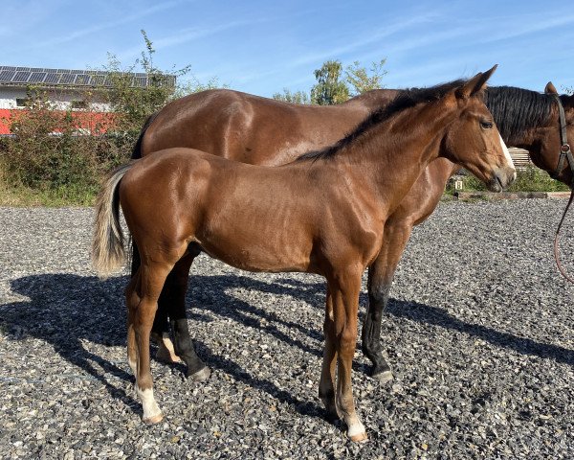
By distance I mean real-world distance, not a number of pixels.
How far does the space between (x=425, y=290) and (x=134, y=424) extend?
4278mm

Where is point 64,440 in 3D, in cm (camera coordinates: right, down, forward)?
(-133, 126, 285)

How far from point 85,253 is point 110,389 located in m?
5.32

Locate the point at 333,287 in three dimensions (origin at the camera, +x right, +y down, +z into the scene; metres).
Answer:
(0.28, 0.35, 2.91)

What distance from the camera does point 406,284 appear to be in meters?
6.62

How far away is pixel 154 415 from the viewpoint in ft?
10.2

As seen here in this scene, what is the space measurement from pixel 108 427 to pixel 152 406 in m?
0.29

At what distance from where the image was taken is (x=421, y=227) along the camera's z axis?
11336 mm

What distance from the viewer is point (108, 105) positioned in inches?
620

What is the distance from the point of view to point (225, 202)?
9.65 feet

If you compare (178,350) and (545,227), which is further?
(545,227)

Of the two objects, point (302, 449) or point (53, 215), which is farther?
point (53, 215)

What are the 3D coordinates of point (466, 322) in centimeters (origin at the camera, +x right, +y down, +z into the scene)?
(190, 98, 504)

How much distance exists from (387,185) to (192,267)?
5080 mm

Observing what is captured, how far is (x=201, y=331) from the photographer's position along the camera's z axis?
15.7 ft

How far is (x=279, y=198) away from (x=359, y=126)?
2.39ft

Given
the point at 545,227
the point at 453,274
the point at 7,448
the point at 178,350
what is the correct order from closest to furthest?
1. the point at 7,448
2. the point at 178,350
3. the point at 453,274
4. the point at 545,227

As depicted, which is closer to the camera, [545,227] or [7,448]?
[7,448]

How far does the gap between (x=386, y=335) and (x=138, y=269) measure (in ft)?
8.07

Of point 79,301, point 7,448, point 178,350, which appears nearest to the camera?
point 7,448

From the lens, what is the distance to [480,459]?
2.74 metres

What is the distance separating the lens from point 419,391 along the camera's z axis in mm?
3543

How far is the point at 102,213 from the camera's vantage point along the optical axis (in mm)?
3258
